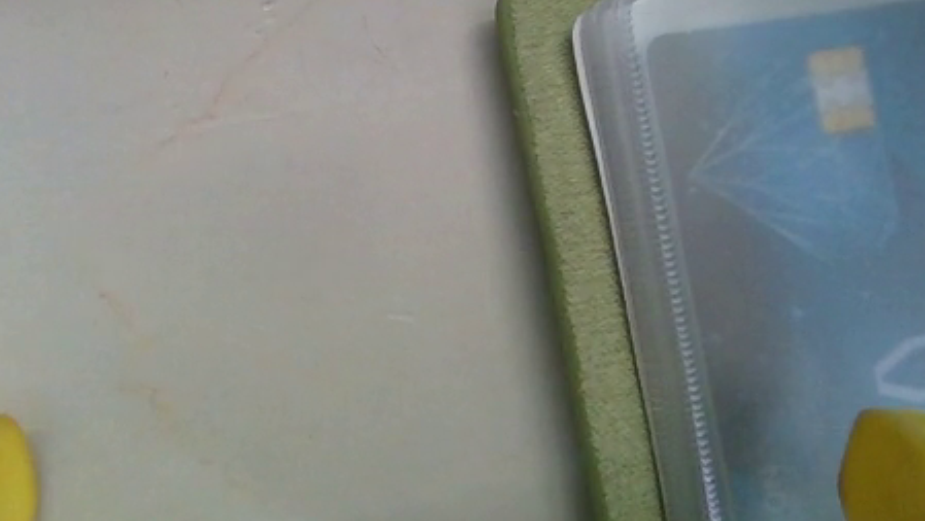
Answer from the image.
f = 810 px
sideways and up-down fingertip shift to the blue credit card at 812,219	5 centimeters to the right, then 2 centimeters up
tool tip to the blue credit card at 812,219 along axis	2 centimeters
